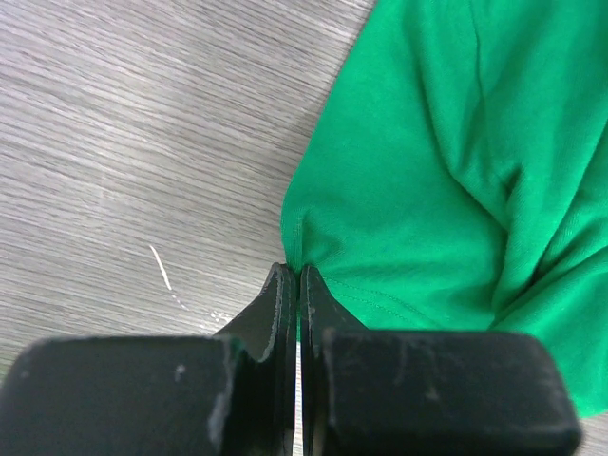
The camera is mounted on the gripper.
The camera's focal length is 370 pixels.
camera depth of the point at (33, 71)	141 millimetres
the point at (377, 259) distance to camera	168 millimetres
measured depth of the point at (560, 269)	176 millimetres
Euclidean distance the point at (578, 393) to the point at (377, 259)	136 millimetres
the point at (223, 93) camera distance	149 millimetres
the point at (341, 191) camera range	163 millimetres
